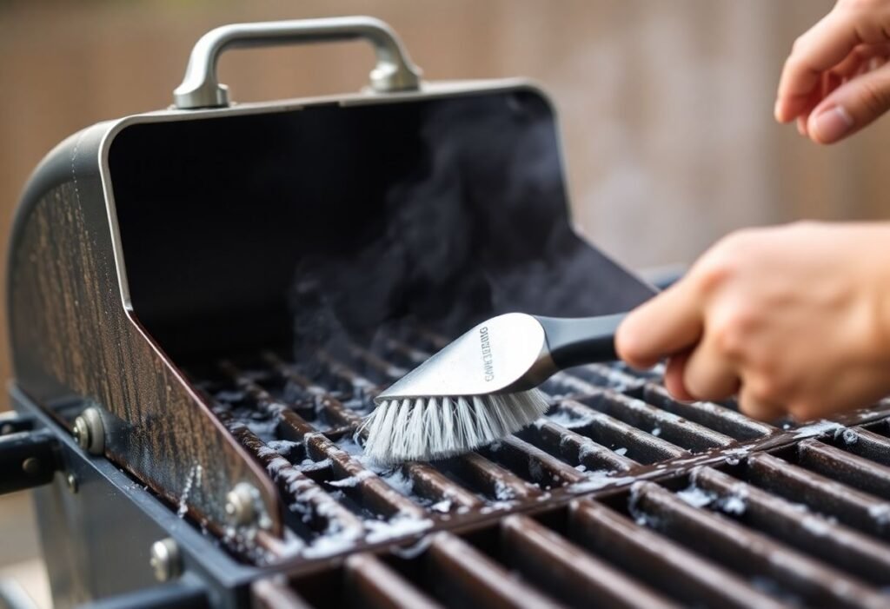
Which is closer to the camera if you compare the metal grate bar seen at (659, 559) and the brush seen at (481, 386)? Answer in a sentence.
The metal grate bar sits closer.

Pick the nearer of the spot at (64, 211) and the spot at (186, 432). Tell me briefly.
The spot at (186, 432), by the look of it.

From where this photo was taken, how far away is the spot at (454, 191)? Tell me briefly.
Estimated at 57.7 inches.

Give me the depth of the brush bristle seen at (447, 425). Tell me briefly.
42.8 inches or so.

